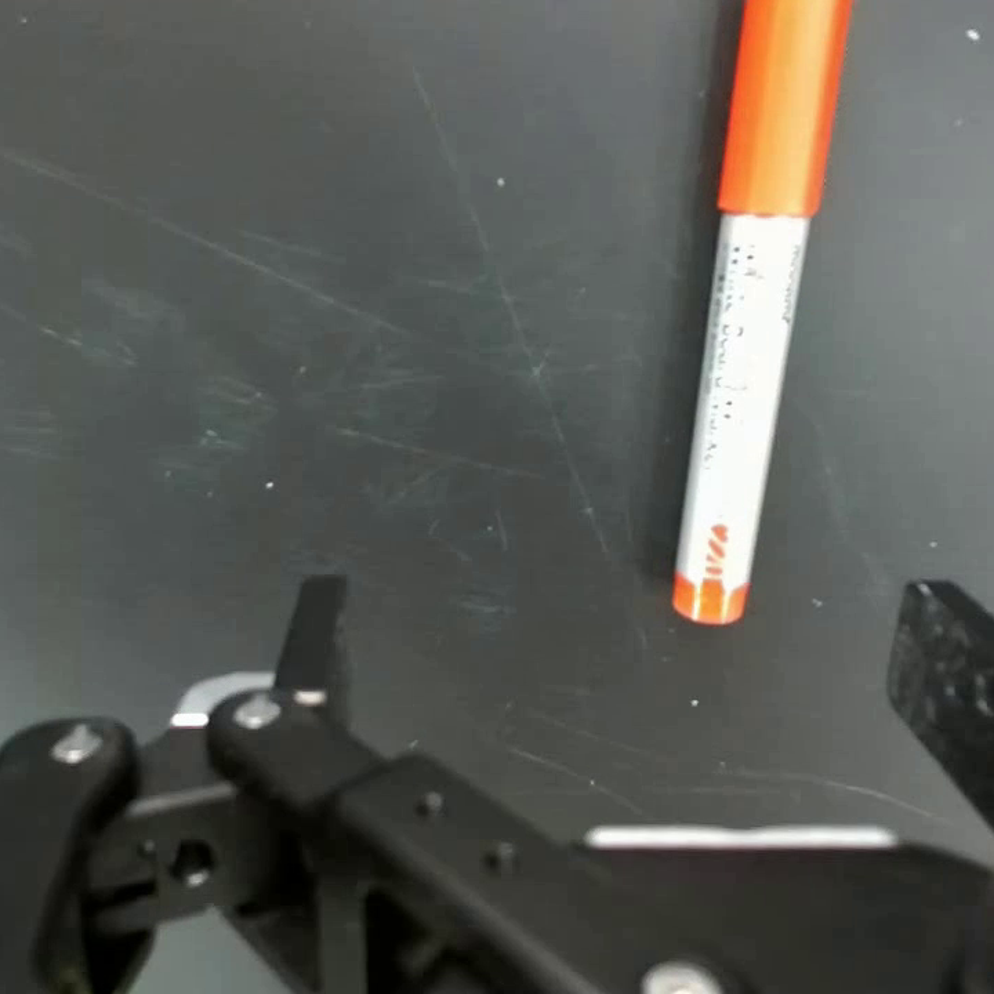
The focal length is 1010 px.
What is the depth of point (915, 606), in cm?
15.5
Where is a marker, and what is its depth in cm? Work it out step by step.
Location: (739, 416)
Opposite edges: (711, 301), (793, 314)
Apparent span = √((793 - 711)² + (314 - 301)²) = 83 px
Real span ≈ 1.7 cm
Distance from the camera = focal length · real span / apparent span = 1010 · 1.7 / 83 = 20.7 cm
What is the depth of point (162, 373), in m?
0.237
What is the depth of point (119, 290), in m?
0.231
